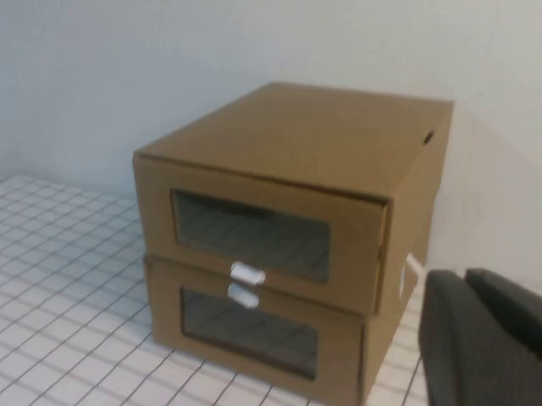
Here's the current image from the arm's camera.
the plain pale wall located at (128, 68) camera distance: 94 cm
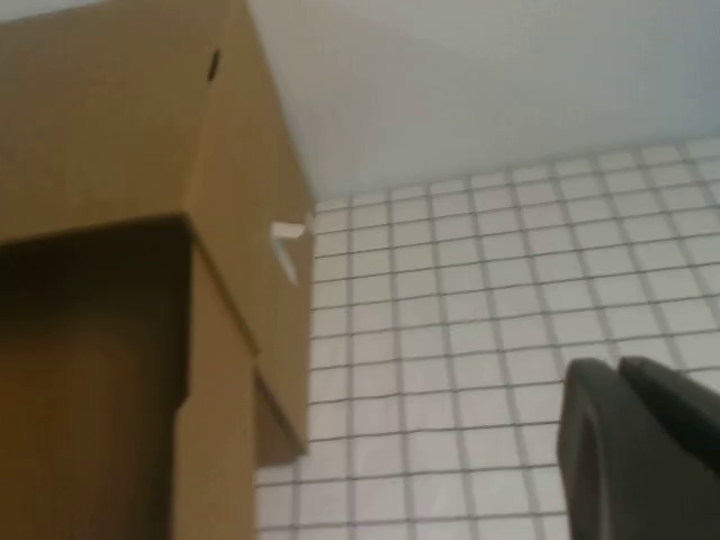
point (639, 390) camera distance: 10 cm
